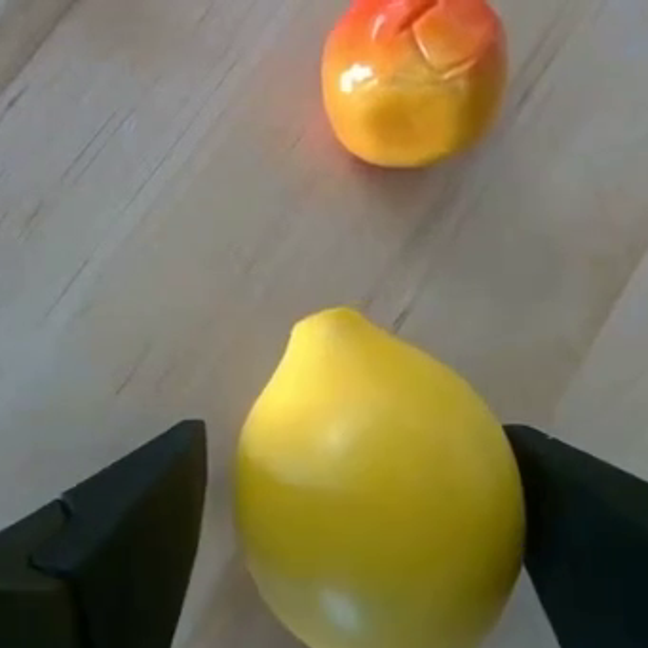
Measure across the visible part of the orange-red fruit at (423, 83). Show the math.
True size: about 3.1 cm
Opposite edges: (322, 83), (504, 83)
Size in the image = 504 - 322 = 182 px
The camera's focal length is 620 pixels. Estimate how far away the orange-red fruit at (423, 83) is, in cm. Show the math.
Distance from the camera = focal length * true size / size in the image = 620 * 3.1 / 182 = 10.6 cm
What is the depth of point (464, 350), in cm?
12.5
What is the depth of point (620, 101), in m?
0.133
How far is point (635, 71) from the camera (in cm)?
13.4
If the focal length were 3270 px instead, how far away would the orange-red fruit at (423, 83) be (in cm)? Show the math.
Distance from the camera = focal length * true size / size in the image = 3270 * 3.1 / 182 = 55.7 cm
